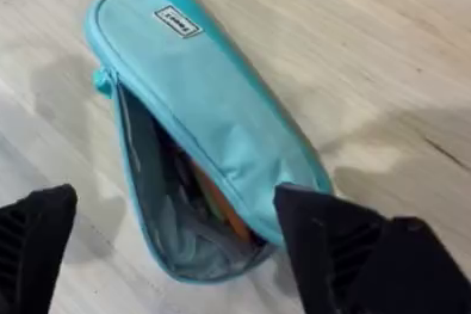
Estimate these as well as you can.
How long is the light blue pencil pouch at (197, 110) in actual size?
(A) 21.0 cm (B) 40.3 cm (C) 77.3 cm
A

